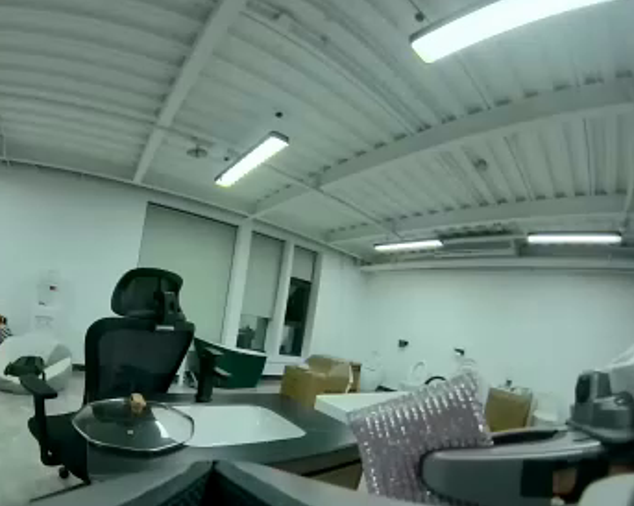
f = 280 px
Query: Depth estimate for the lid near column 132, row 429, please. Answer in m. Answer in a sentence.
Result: The lid near column 132, row 429 appears at a camera distance of 0.44 metres.
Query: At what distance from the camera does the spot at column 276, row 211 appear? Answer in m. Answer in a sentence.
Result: The camera is separated from the spot at column 276, row 211 by 4.47 metres.
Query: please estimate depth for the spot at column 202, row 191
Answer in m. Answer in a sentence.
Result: The depth of the spot at column 202, row 191 is 3.90 metres.
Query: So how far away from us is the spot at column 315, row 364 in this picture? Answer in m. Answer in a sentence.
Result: The spot at column 315, row 364 has a depth from the camera of 3.75 metres.
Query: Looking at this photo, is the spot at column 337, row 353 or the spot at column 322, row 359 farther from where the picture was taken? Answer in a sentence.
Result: Comparing the spot at column 337, row 353 with the spot at column 322, row 359, the object at greater depth is the spot at column 337, row 353.
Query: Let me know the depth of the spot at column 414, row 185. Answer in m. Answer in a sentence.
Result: Seen from the camera, the spot at column 414, row 185 lies at a depth of 3.57 metres.
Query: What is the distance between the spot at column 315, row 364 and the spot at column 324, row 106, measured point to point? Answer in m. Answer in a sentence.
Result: The 3D distance between the spot at column 315, row 364 and the spot at column 324, row 106 comes to 3.07 metres.
